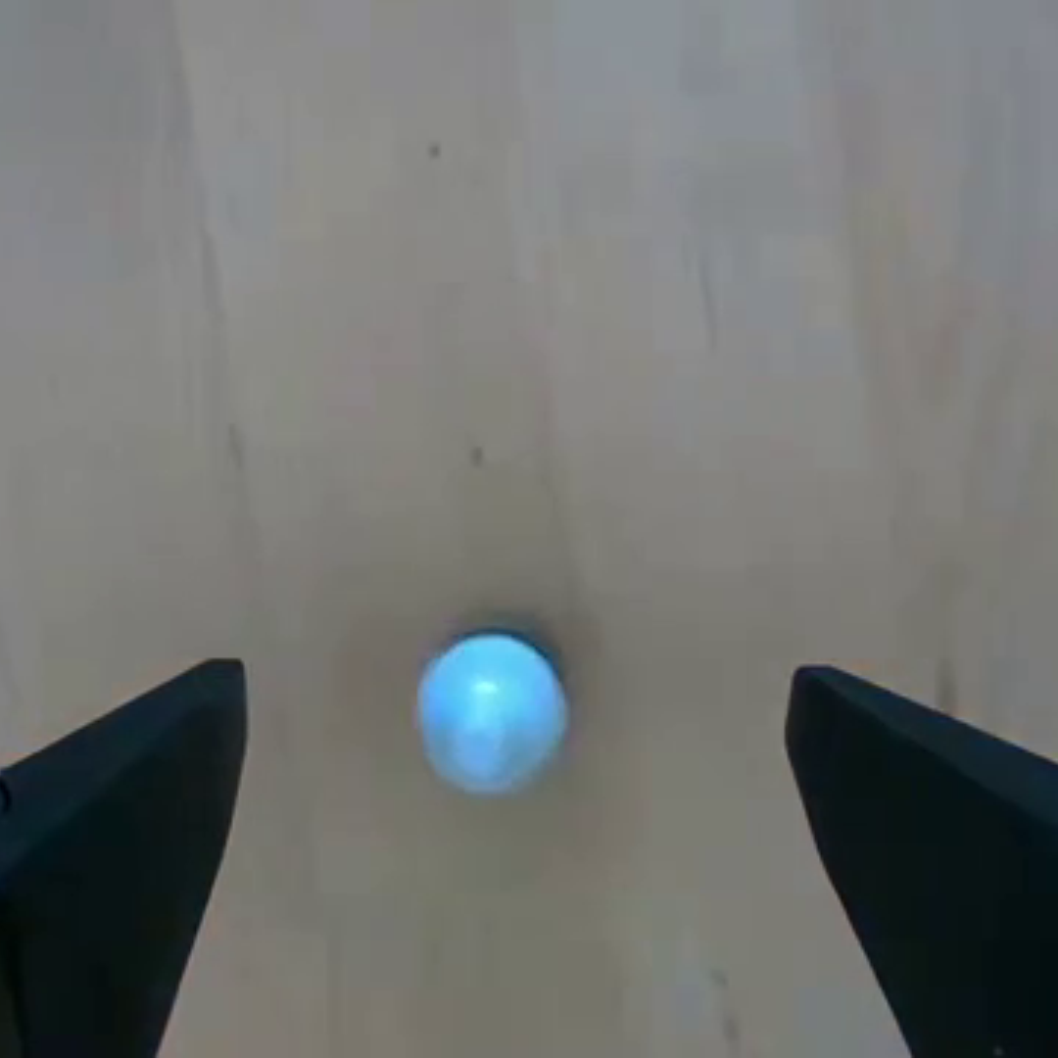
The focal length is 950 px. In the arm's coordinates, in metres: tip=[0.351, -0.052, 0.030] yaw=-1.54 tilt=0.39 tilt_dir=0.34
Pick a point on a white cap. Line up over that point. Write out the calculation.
White cap: at (492, 715)
Where the gripper would land: (514, 704)
Offset right in the image ~ -0.003 m
Offset up in the image ~ -0.001 m
Image right, in the arm's axes = (cos(yaw), sin(yaw)) = (cos(-1.54), sin(-1.54)) = (0.031, -1.000)
Image up, in the arm's axes = (-sin(yaw), cos(yaw)) = (1.000, 0.031)
Move = offset right * image right + offset up * image up = -0.003 * (0.031, -1.000) + (-0.001) * (1.000, 0.031) = (-0.001, 0.003) m
Target = tip + move = (0.351, -0.052) + (-0.001, 0.003) = (0.350, -0.049) m
Length of the move = sqrt((-0.001)**2 + 0.003**2) = 0.003 m
Lined up to begin with (within 0.02 m)? 0.003 < 0.02, so yes
